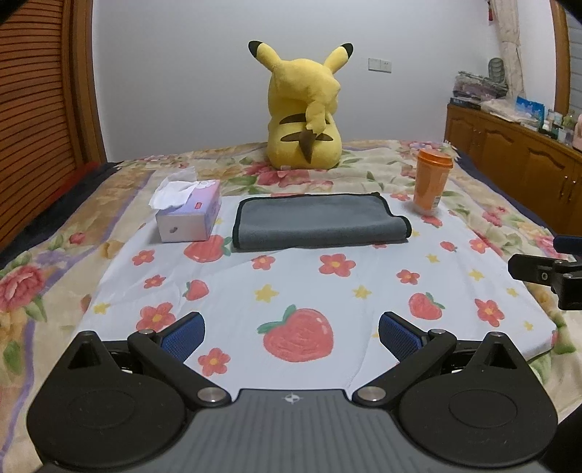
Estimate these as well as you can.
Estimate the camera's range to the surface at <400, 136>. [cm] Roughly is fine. 176
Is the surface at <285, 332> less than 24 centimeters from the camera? No
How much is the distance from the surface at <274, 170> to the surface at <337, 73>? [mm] 1181
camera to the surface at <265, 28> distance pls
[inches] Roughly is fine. 50
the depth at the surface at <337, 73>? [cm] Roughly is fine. 148
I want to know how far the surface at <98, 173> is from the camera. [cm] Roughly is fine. 73
